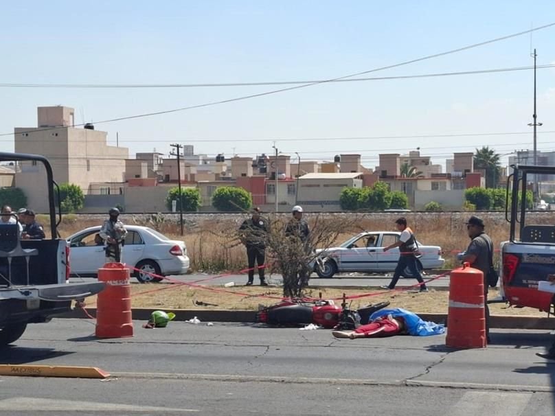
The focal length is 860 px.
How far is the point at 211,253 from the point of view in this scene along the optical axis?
83.6 feet

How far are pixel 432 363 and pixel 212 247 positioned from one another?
16829mm

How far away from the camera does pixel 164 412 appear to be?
7.78 metres

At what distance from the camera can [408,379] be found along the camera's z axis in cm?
910

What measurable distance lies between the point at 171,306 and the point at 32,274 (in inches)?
158

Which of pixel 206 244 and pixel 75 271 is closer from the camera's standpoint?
pixel 75 271

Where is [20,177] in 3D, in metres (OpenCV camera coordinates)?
(-8.67, -1.03, 29.36)

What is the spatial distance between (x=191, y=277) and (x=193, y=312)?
879 cm

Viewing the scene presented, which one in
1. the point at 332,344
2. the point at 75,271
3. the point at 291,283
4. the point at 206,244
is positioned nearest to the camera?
the point at 332,344

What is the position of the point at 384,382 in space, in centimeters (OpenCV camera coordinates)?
(112, 183, 902)

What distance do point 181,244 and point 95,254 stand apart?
225cm

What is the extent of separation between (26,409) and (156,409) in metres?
1.20

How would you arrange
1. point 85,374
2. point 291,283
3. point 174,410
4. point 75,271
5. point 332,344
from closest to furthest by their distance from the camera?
point 174,410 → point 85,374 → point 332,344 → point 291,283 → point 75,271

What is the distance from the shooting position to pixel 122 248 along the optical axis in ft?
69.2

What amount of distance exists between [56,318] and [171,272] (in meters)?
7.08

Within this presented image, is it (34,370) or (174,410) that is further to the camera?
(34,370)

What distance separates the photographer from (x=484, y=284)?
38.9 feet

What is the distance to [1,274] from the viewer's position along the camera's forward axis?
11.3 metres

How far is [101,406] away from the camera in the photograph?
26.4 feet

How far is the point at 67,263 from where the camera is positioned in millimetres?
11683

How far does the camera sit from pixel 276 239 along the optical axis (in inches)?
623

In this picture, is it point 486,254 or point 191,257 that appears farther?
point 191,257

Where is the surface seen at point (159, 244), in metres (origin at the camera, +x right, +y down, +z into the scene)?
(-3.07, 0.95, 22.45)
